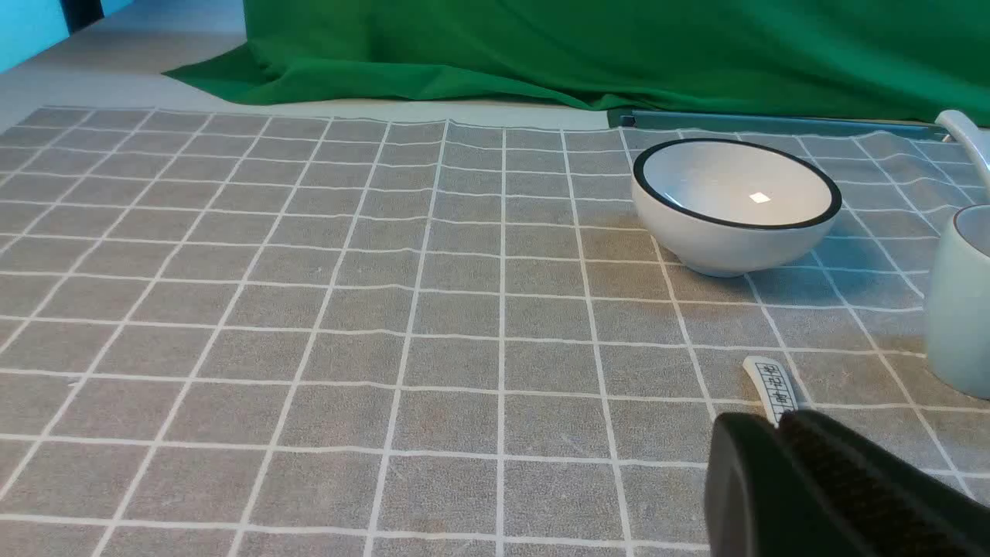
(1) Give a pixel on any cup, and its distance along the optical axis in inches. Not visible? Then just say 'none'.
Solution: x=962, y=309, 12.5 inches
(2) Give a pixel on a black-rimmed bowl, and its distance along the optical axis in inches. Not visible? Then just say 'none'.
Solution: x=735, y=203, 17.3 inches
